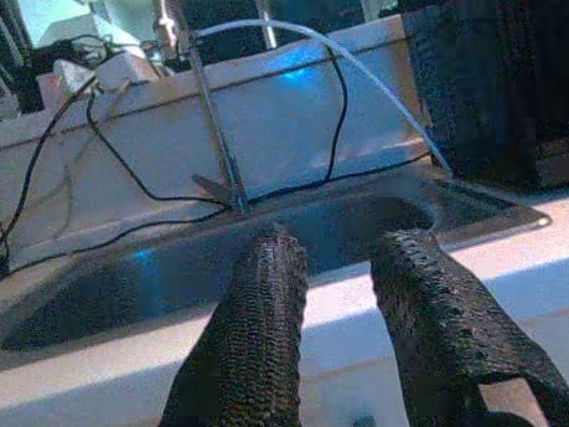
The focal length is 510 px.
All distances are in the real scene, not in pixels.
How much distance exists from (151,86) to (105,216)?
22.2 cm

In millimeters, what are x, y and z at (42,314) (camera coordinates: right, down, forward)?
(-257, 108, 545)

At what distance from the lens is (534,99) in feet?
1.491

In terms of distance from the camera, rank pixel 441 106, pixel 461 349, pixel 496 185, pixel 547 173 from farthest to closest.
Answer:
pixel 441 106, pixel 496 185, pixel 547 173, pixel 461 349

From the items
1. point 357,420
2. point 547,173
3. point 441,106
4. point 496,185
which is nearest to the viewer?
point 357,420

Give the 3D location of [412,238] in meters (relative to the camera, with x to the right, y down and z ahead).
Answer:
(0.025, 0.005, 0.097)

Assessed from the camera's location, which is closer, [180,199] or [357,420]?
[357,420]

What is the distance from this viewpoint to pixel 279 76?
0.782 meters

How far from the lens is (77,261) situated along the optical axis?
723 millimetres

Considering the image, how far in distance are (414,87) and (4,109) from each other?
742 millimetres

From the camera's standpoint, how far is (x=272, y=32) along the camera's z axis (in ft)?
2.834

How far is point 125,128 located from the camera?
2.619 feet

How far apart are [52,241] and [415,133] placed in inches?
24.04

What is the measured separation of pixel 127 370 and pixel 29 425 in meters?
0.074

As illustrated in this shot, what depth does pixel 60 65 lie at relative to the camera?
0.797m

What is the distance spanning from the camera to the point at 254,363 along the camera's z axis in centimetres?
6.6

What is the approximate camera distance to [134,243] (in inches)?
30.47

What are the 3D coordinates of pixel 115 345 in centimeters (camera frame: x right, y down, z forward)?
(-12.7, 9.9, 38.4)

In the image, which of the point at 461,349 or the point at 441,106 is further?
the point at 441,106

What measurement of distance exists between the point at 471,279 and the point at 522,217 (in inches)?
14.53

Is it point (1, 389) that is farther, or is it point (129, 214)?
point (129, 214)

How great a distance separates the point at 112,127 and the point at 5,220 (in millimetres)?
235

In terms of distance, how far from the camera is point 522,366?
0.202 feet
